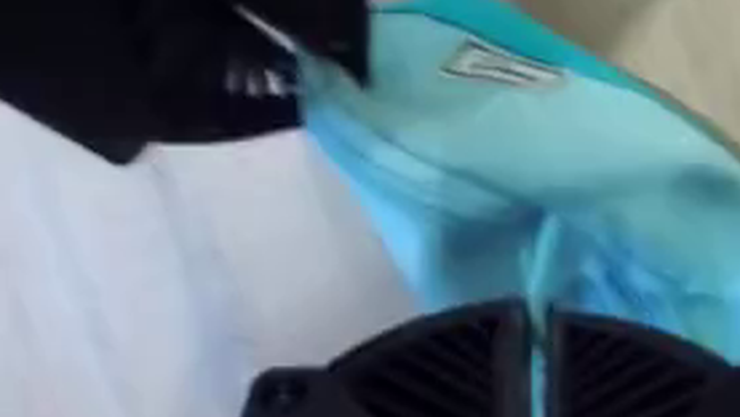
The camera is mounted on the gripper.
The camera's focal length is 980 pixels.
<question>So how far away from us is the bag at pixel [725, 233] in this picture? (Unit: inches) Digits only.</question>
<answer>9.0</answer>
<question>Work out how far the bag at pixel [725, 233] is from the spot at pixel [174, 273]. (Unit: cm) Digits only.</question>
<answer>22.5</answer>
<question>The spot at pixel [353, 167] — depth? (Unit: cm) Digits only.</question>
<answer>24.6</answer>
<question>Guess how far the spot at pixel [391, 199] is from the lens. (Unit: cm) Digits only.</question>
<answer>24.1</answer>
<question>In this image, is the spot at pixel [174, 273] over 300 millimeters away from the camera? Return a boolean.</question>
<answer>true</answer>
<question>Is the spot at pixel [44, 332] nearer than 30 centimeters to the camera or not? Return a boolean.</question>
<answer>false</answer>
